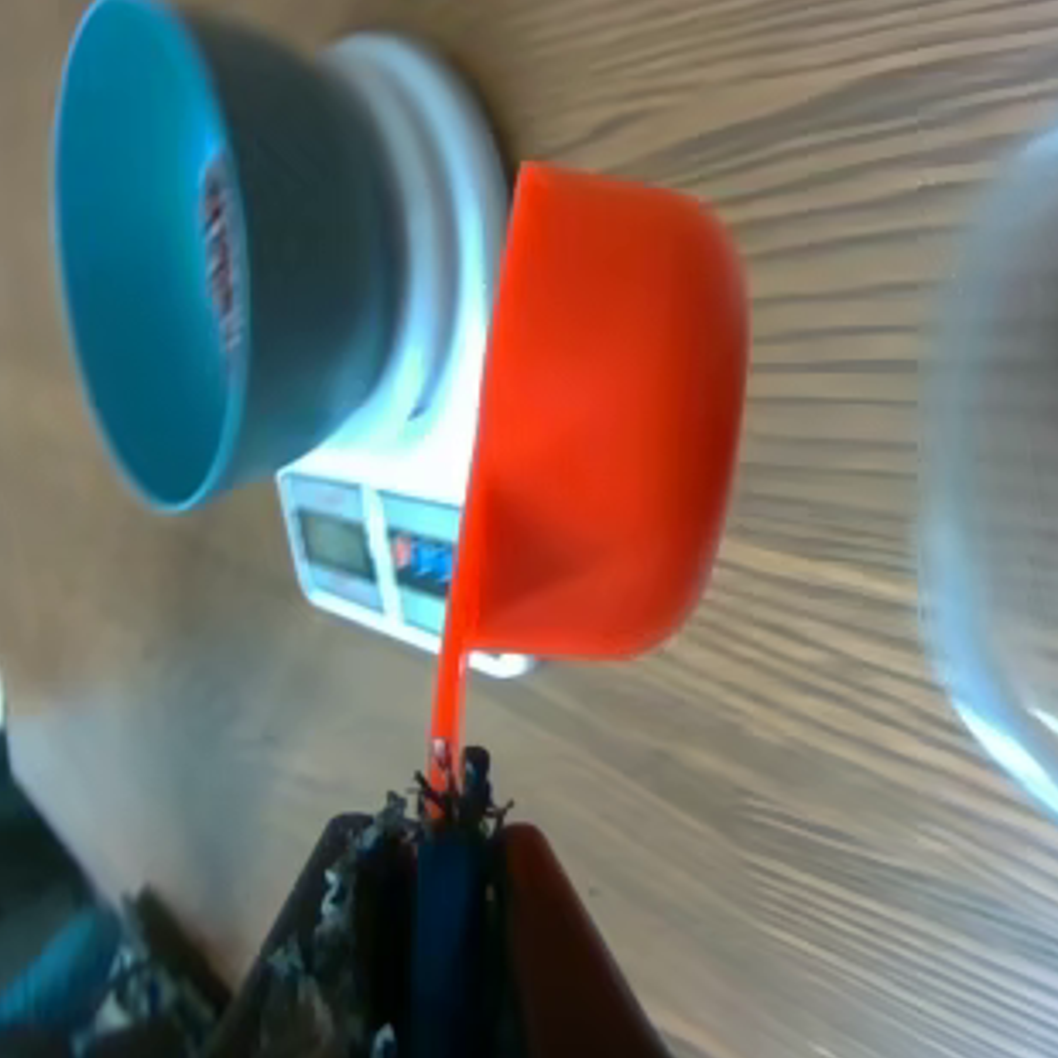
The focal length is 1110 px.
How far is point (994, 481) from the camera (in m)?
0.245
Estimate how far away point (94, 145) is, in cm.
41.1
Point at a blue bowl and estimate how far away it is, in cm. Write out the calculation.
Position in the image: (285, 172)
Edge pixels: (197, 16), (254, 479)
Span in pixels = sqrt((254 - 197)^2 + (479 - 16)^2) = 466 px
Real span ≈ 13.4 cm
Distance from the camera = focal length * real span / span in pixels = 1110 * 13.4 / 466 = 31.9 cm
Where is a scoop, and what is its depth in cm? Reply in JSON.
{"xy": [611, 388], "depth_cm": 12.3}
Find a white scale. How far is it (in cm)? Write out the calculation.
Position in the image: (378, 487)
Edge pixels: (363, 623), (424, 48)
Span in pixels = sqrt((424 - 363)^2 + (623 - 48)^2) = 578 px
Real span ≈ 22.1 cm
Distance from the camera = focal length * real span / span in pixels = 1110 * 22.1 / 578 = 42.4 cm
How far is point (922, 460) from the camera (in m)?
0.258
